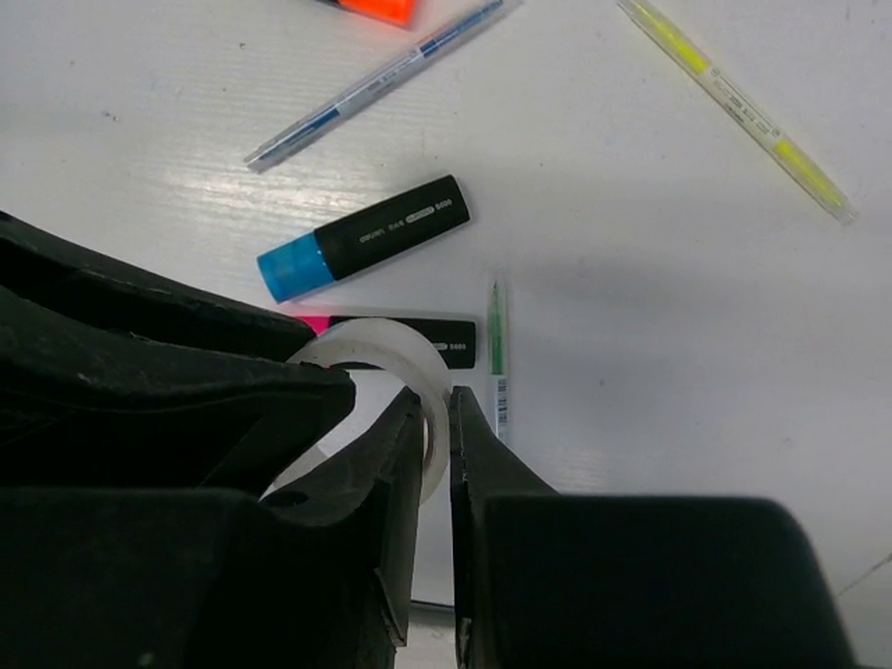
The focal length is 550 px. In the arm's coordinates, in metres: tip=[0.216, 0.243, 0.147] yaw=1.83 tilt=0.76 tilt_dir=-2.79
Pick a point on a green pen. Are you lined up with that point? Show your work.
Green pen: pixel (496, 328)
Spot straight below the gripper: (437, 401)
Offset right in the image ≈ 0.013 m
Offset up in the image ≈ 0.007 m
Image right, in the arm's axes = (cos(yaw), sin(yaw)) = (cos(1.83), sin(1.83)) = (-0.256, 0.967)
Image up, in the arm's axes = (-sin(yaw), cos(yaw)) = (-0.967, -0.256)
Move = offset right * image right + offset up * image up = 0.013 * (-0.256, 0.967) + 0.007 * (-0.967, -0.256) = (-0.010, 0.011) m
New position = tip + move = (0.216, 0.243) + (-0.010, 0.011) = (0.206, 0.254) m
Distance to move = sqrt((-0.010)^2 + 0.011^2) = 0.015 m
Lined up (within 0.02 m)? 0.015 < 0.02, so yes
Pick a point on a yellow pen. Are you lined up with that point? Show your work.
Yellow pen: pixel (813, 180)
Spot straight below the gripper: (437, 401)
Offset right in the image ≈ 0.164 m
Offset up in the image ≈ 0.079 m
Image right, in the arm's axes = (cos(yaw), sin(yaw)) = (cos(1.83), sin(1.83)) = (-0.256, 0.967)
Image up, in the arm's axes = (-sin(yaw), cos(yaw)) = (-0.967, -0.256)
Move = offset right * image right + offset up * image up = 0.164 * (-0.256, 0.967) + 0.079 * (-0.967, -0.256) = (-0.118, 0.138) m
New position = tip + move = (0.216, 0.243) + (-0.118, 0.138) = (0.098, 0.381) m
Distance to move = sqrt((-0.118)^2 + 0.138^2) = 0.182 m
Lined up (within 0.02 m)? 0.182 >= 0.02, so no
